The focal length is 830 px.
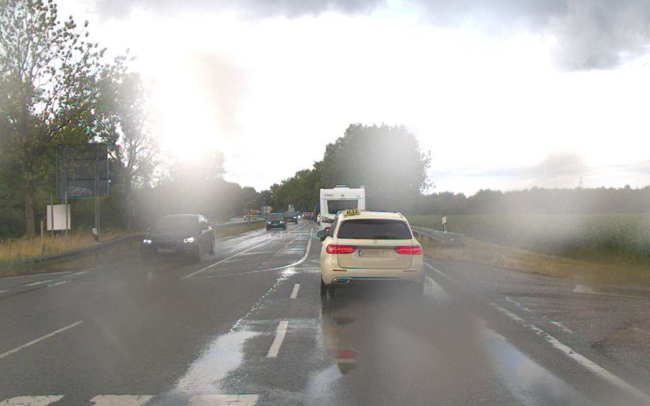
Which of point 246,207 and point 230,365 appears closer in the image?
point 230,365

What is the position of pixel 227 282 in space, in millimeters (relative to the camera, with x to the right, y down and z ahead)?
(-2113, 1641, 18108)

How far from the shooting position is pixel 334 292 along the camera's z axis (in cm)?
1370

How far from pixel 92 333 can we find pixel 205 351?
2.33 metres

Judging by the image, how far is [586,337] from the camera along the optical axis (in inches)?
384

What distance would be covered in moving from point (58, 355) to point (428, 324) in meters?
4.75

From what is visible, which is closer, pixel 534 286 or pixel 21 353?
pixel 21 353

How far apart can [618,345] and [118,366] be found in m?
5.58

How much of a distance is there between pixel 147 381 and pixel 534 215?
4686cm

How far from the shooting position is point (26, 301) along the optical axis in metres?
15.0

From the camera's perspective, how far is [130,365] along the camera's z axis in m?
8.15

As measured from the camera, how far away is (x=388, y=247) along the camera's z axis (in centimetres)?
1369

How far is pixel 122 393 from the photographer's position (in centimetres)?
697

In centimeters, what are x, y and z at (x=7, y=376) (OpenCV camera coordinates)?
(-298, 155, 787)

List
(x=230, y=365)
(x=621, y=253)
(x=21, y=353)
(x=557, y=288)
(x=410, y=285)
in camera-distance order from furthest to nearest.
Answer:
1. (x=621, y=253)
2. (x=557, y=288)
3. (x=410, y=285)
4. (x=21, y=353)
5. (x=230, y=365)

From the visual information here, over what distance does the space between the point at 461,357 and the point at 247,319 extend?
149 inches

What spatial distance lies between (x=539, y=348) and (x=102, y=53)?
34144mm

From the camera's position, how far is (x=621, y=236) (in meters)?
30.8

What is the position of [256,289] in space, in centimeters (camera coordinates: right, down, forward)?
(-130, 158, 1587)

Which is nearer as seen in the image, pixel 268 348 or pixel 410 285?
pixel 268 348

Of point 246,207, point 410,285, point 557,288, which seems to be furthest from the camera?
point 246,207

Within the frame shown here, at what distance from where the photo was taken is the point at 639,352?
9082mm

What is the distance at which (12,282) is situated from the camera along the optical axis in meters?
20.2
